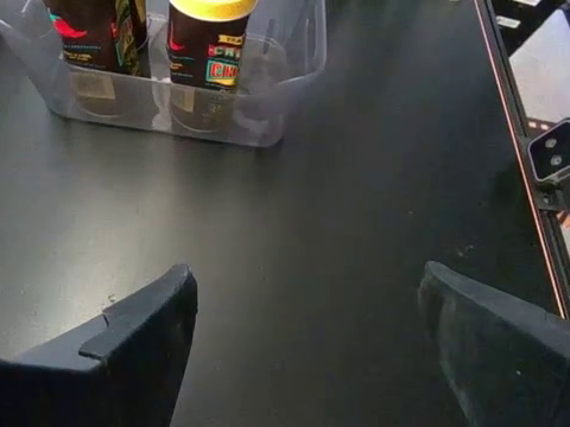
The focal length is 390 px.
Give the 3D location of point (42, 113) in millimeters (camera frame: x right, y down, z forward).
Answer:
(-174, -72, 268)

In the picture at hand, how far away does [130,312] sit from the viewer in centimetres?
7.3

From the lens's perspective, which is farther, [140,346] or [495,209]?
[495,209]

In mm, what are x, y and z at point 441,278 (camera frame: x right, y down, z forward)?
(38, 16, 94)

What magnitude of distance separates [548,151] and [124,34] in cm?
34.6

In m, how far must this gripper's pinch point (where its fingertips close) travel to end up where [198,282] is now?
0.15

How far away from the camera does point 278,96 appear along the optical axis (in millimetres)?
245

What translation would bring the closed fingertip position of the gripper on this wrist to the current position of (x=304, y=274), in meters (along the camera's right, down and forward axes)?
(0.007, 0.022, 0.153)

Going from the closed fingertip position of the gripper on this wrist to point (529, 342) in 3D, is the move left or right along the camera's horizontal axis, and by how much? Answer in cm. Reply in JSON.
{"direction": "right", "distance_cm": 3.6}

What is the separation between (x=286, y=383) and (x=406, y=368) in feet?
0.27

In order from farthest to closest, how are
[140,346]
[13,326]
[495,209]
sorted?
1. [495,209]
2. [13,326]
3. [140,346]

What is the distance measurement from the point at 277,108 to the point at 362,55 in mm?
172

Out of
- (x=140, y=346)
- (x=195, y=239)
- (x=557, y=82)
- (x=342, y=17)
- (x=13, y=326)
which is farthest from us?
(x=557, y=82)

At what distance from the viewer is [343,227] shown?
0.944 ft

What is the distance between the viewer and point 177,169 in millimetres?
275

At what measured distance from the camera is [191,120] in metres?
0.27

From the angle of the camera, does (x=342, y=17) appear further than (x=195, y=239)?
Yes

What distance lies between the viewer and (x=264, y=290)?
251 millimetres

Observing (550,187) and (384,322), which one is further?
(550,187)

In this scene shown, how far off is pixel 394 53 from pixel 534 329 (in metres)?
0.38

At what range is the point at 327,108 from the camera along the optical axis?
0.34 metres

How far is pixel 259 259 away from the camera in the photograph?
0.26 m

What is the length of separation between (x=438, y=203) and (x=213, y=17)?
0.734 feet

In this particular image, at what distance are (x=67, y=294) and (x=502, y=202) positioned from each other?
34.3 centimetres

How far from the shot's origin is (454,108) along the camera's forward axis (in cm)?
37.7

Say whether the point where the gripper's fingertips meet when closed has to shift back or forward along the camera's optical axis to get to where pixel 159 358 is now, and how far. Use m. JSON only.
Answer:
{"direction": "back", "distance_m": 0.033}

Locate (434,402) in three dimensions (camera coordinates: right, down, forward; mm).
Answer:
(95, 122, 247)
